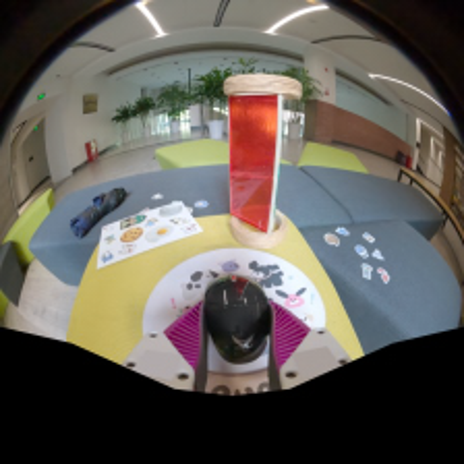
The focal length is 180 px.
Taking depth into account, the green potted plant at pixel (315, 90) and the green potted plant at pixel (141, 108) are 529.3cm apart.
